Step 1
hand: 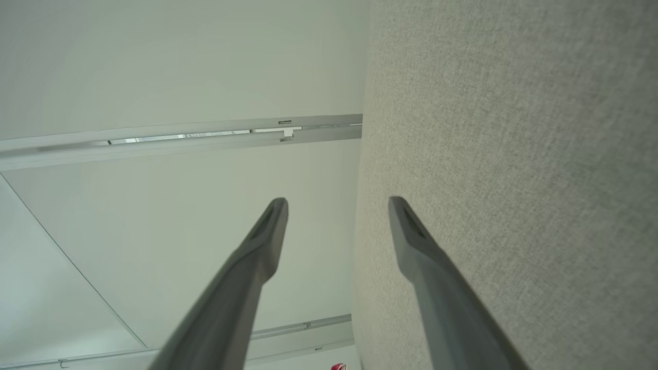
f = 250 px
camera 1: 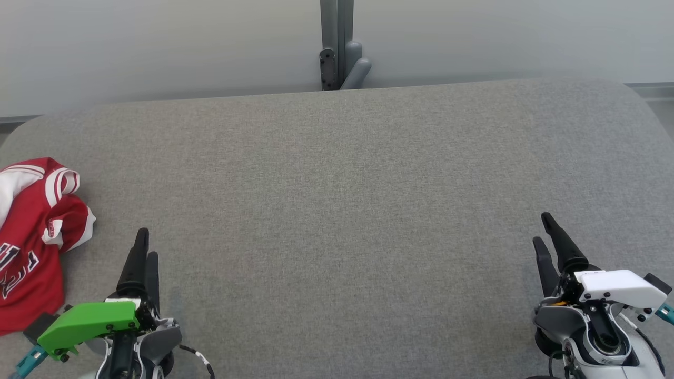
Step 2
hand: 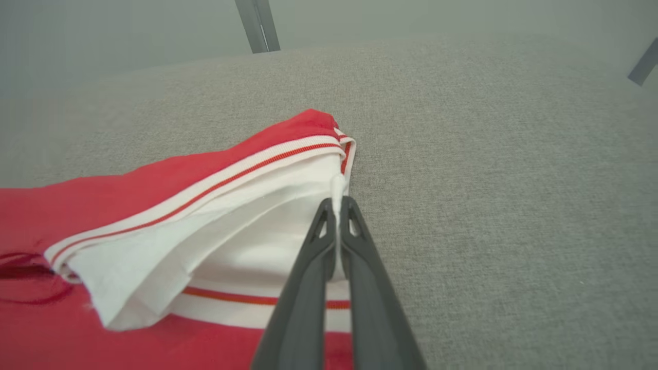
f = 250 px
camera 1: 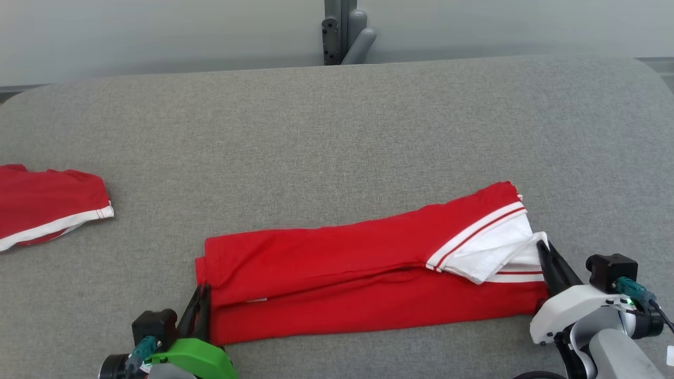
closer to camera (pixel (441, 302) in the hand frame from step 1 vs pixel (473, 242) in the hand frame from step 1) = Pixel (441, 302) in the hand frame from step 1
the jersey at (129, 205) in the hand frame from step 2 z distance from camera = 17.0 cm
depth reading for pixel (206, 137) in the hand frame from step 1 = 62.6 cm
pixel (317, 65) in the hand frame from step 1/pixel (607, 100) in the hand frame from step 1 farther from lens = Pixel (317, 65) in the hand frame from step 1
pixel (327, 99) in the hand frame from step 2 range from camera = 23.3 cm
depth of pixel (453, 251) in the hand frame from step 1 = 18.2 cm
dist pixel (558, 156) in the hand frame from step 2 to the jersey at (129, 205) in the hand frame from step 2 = 29.6 cm
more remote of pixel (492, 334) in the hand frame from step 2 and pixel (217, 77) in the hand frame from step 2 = Pixel (217, 77) in the hand frame from step 2
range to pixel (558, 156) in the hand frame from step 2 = 16.9 cm
